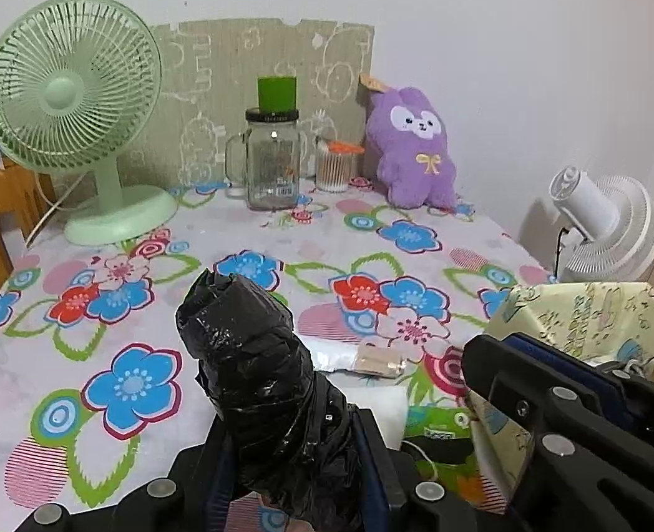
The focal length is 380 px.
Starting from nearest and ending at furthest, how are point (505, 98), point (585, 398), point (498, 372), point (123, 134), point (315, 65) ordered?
point (585, 398) → point (498, 372) → point (123, 134) → point (315, 65) → point (505, 98)

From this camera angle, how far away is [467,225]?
1.809 feet

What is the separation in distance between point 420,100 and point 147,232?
1.585 feet

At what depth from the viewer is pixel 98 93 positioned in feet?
1.048

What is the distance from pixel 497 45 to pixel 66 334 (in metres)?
0.830

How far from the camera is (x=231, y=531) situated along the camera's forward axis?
17.3 cm

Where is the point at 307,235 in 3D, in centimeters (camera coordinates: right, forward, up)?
(-2.4, 47.9, 3.9)

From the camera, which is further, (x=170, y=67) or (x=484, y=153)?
(x=484, y=153)

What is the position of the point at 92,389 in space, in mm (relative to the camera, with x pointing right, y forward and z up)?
(-182, 246, -92)

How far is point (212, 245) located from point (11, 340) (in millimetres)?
256

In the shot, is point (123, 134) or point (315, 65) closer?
point (123, 134)

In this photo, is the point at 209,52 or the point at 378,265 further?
the point at 209,52

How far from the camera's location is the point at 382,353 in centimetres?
28.7

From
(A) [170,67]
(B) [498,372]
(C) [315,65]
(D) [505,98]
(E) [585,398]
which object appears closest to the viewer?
(E) [585,398]

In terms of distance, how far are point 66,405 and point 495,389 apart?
0.287 metres

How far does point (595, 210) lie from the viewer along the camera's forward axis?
0.649 metres

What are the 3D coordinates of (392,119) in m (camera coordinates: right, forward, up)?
(0.105, 0.571, 0.232)

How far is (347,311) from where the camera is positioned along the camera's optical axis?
1.157 ft

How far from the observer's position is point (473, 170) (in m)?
0.751

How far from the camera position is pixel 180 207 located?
53.9cm

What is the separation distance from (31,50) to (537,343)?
18.61 inches

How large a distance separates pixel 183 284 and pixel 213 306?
306 mm

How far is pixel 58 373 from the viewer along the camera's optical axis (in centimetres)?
25.5
